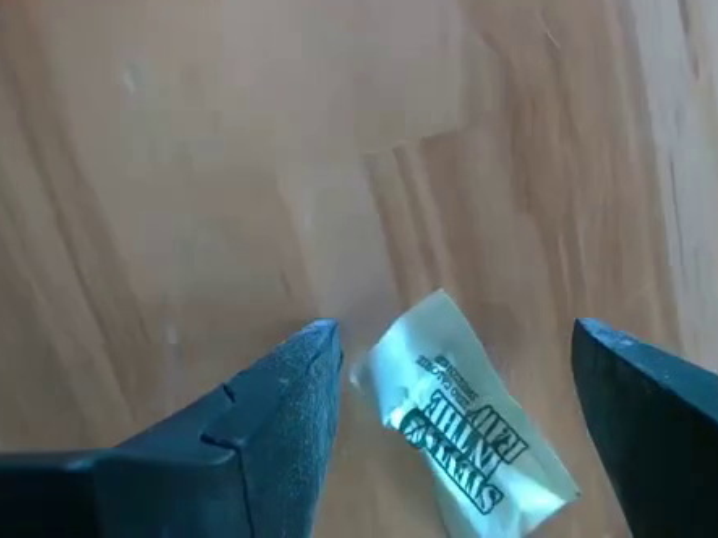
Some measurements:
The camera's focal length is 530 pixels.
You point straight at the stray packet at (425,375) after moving 8 mm left and 8 mm down.
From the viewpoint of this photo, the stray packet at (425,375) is 111 mm away.
